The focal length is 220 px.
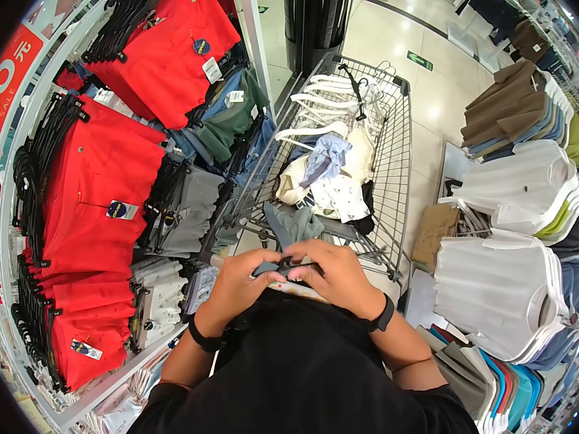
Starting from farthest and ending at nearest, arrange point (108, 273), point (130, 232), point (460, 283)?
point (460, 283)
point (130, 232)
point (108, 273)

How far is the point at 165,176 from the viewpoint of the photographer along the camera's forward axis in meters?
0.56

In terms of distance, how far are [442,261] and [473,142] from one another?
795 mm

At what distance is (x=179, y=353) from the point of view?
0.29 metres

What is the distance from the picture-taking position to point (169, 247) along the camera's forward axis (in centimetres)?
61.0

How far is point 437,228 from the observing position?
1083mm

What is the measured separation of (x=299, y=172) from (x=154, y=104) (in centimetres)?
56.1

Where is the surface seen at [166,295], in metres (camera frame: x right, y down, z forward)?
(-0.445, 0.282, 0.677)

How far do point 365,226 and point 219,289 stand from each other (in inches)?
25.06

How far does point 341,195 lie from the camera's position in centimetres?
80.9

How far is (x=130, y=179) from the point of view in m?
0.37

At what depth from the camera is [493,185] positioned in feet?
3.15

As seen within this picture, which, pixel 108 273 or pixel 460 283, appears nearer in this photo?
pixel 108 273

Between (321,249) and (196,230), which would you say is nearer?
(321,249)

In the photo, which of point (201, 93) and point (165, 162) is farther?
point (165, 162)

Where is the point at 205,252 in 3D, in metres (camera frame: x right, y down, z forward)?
(-0.187, 0.077, 0.465)

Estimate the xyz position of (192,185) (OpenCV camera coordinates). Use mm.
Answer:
(-293, -94, 620)

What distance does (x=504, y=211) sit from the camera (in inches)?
21.76

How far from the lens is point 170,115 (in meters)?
0.40

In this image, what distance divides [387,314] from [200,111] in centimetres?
65.0

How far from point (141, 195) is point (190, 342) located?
33.8 cm

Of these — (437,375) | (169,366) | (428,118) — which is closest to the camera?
(437,375)

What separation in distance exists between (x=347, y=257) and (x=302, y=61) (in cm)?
144.3
